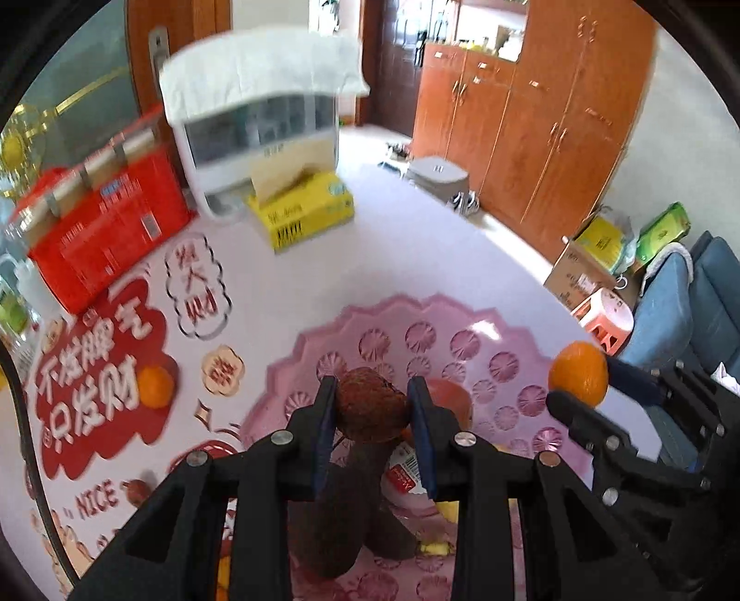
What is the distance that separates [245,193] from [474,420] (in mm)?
423

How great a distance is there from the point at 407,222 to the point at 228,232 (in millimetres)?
281

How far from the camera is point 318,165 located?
354 mm

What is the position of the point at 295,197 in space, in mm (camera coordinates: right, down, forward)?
(-98, -157, 353)

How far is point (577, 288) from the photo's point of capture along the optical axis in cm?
120.3

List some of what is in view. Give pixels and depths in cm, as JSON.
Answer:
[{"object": "brown fruit", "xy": [370, 402], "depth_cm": 10.2}]

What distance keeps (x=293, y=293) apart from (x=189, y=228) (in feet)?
0.846

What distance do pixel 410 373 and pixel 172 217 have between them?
43.1 cm

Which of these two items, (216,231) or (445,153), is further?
(445,153)

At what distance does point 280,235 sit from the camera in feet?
1.133

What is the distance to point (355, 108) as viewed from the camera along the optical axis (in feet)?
8.332

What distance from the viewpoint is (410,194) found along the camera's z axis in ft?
1.538

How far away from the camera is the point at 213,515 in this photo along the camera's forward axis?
0.053 metres

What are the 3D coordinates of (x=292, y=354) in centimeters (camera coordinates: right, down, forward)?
(-5.8, 3.2, 21.3)

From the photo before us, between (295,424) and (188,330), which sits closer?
(295,424)

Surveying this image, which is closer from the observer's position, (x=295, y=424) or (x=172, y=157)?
(x=295, y=424)

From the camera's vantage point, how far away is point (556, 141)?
41.23 inches

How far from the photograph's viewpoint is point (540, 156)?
1.180 m
